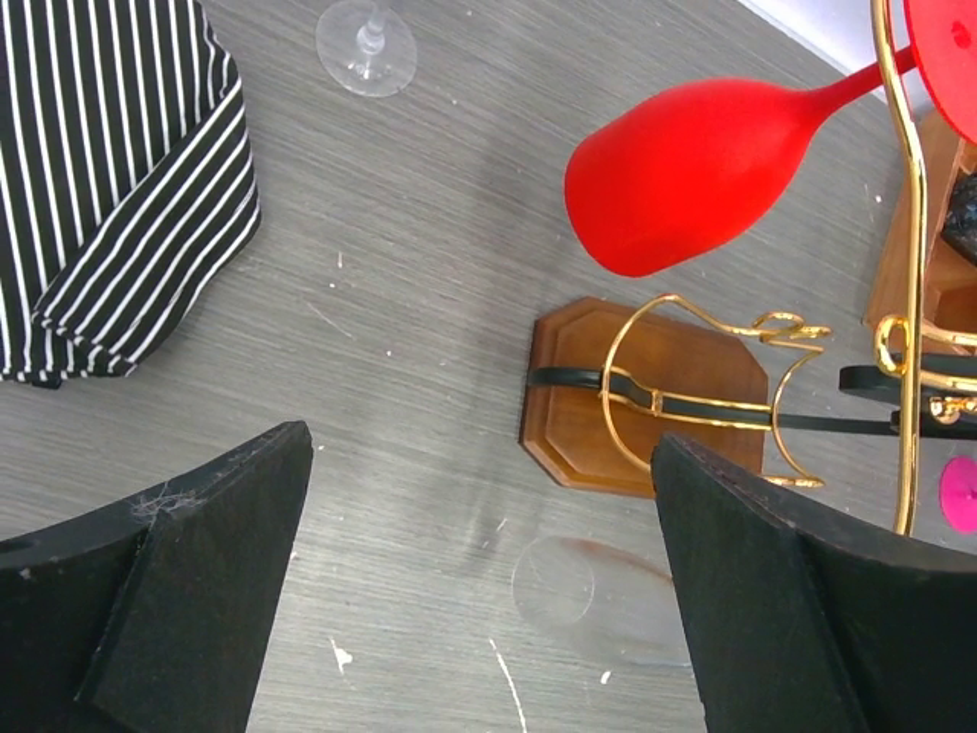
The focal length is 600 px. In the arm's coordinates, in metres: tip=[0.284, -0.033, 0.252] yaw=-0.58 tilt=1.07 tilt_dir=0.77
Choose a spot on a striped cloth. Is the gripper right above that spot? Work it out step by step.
Striped cloth: at (130, 194)
Spot straight below the gripper: (340, 446)
Gap right in the picture ≈ -0.120 m
Gap up in the picture ≈ 0.130 m
Picture right, in the arm's axes = (cos(yaw), sin(yaw)) = (cos(-0.58), sin(-0.58)) = (0.836, -0.548)
Picture up, in the arm's axes = (-sin(yaw), cos(yaw)) = (0.548, 0.836)
Move = gap right × picture right + gap up × picture up = -0.120 × (0.836, -0.548) + 0.130 × (0.548, 0.836) = (-0.029, 0.174) m
New position = tip + move = (0.284, -0.033) + (-0.029, 0.174) = (0.255, 0.141) m
Distance to move = √((-0.029)² + 0.174²) = 0.176 m
Lined up (within 0.02 m)? 0.176 ≥ 0.02, so no
